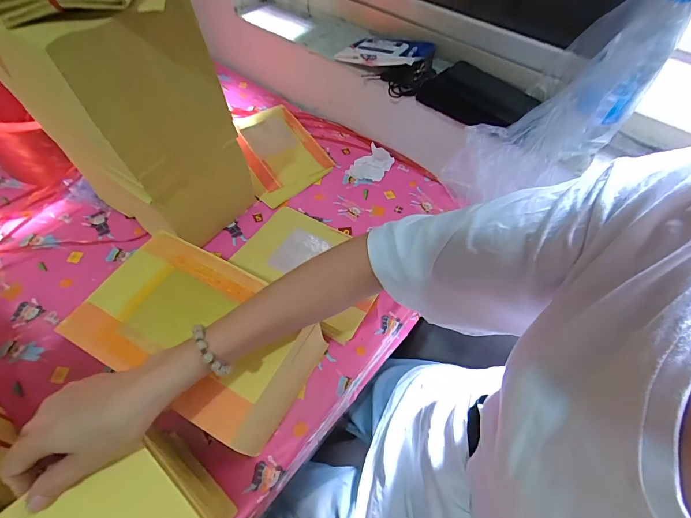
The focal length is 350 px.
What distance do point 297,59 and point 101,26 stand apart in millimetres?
501

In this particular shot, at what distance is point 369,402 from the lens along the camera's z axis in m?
0.63

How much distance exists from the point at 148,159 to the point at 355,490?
1.861 feet

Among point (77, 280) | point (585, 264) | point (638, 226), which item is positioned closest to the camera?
point (638, 226)

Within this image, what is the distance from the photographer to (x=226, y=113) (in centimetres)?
49.0

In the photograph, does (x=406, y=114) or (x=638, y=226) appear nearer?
(x=638, y=226)

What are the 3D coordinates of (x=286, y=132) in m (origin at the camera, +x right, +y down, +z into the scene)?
(-0.130, -0.277, 0.758)

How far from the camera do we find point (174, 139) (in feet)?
1.48

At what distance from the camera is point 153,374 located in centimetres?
27.2

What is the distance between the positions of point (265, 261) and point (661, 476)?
1.609ft

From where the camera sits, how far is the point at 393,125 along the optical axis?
675mm

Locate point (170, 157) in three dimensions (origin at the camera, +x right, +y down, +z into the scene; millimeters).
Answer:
(-231, -135, 459)

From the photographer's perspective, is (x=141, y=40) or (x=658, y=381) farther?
(x=141, y=40)

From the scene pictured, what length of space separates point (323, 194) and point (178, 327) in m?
0.37

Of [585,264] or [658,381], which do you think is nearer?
[658,381]

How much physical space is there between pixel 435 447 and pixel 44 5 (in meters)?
0.64

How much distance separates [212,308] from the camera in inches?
15.58

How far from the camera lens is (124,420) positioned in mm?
258

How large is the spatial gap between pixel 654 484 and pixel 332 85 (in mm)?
760

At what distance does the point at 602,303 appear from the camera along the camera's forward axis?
22.0 centimetres

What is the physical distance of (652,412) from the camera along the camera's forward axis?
0.17 m

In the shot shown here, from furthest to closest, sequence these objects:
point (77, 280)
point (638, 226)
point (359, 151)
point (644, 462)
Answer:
point (359, 151) → point (77, 280) → point (638, 226) → point (644, 462)

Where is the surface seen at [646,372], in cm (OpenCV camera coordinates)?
(16.1, 6.1, 18.6)
